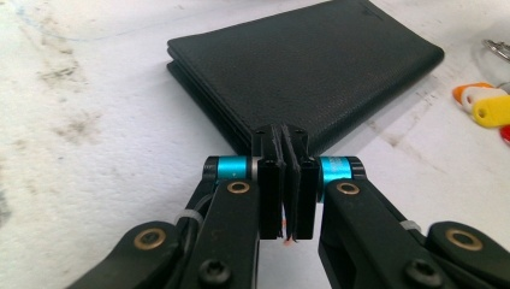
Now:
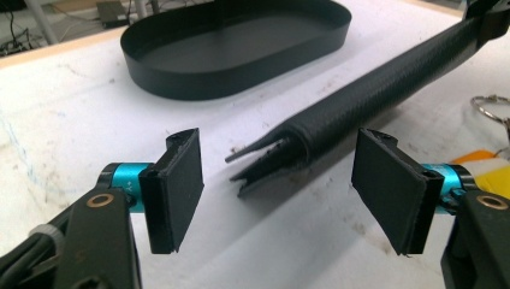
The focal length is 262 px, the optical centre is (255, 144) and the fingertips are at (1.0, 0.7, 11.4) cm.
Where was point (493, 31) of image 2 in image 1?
out of view
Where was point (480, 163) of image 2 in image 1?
[482, 90]
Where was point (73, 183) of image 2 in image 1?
[75, 32]
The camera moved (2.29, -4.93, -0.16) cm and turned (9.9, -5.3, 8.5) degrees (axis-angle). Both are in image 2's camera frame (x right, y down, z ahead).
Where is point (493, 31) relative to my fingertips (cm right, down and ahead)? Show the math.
Match in image 1: out of view, so can't triangulate
Depth by eye ≈ 16.1 cm
Right of the camera ≈ 14.8 cm
Down from the camera ≈ -7.0 cm
Offset = (right, down, depth) - fingertips = (14.8, -7.0, 16.1) - (1.0, 0.7, 11.4) = (13.8, -7.7, 4.7) cm
Between the fingers? no
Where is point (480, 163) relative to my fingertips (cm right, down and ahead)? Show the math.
Match in image 1: (482, 90)
Lens distortion: small
Corrected for the turn = (482, 90) rotated by (-9.9, 5.3, -8.5) degrees = (511, 97)
Parallax in y = 97 - 163 = -66 px
Pixels from centre = 97 - 144 = -47 px
Depth = (focal length × move down - pixels from centre × move ahead) / parallax = (262 × (-4.93) - (-47) × (-0.16)) / (-66) = (-1291.66 - 7.52) / (-66) = -1299.18 / (-66) = 19.7 cm
Right of the camera ≈ 17.1 cm
Down from the camera ≈ 1.4 cm
Offset = (right, down, depth) - fingertips = (17.1, 1.4, 19.7) - (1.0, 0.7, 11.4) = (16.1, 0.7, 8.3) cm
Between the fingers? no
